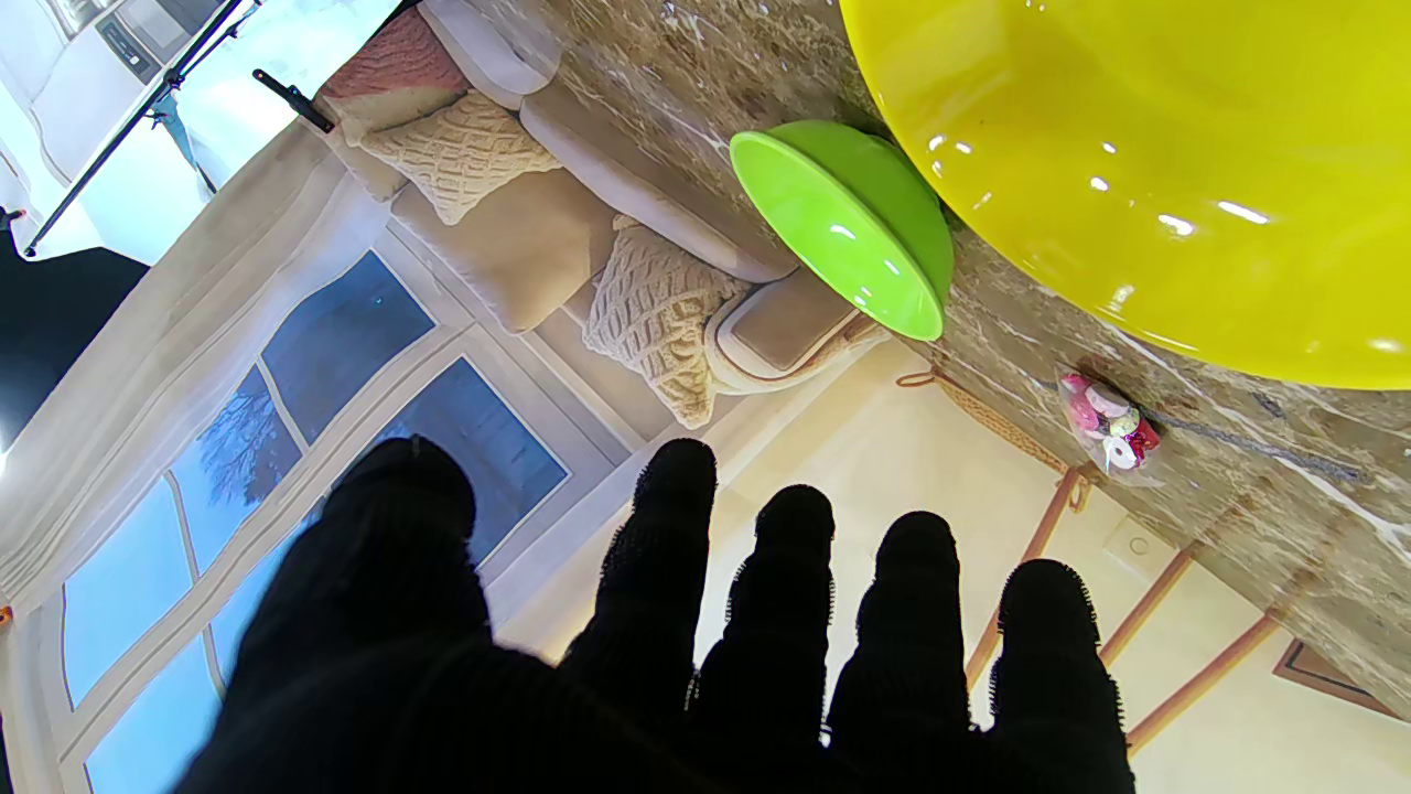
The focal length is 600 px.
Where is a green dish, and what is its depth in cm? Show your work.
Location: (844, 200)
Endpoints: (774, 129), (943, 298)
Size in pixels = √((943 - 774)² + (298 - 129)²) = 239 px
Actual size ≈ 10.8 cm
Depth = focal length · actual size / size in pixels = 600 · 10.8 / 239 = 27.1 cm
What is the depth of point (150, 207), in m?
2.19
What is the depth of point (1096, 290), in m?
0.17
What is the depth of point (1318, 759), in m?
0.44
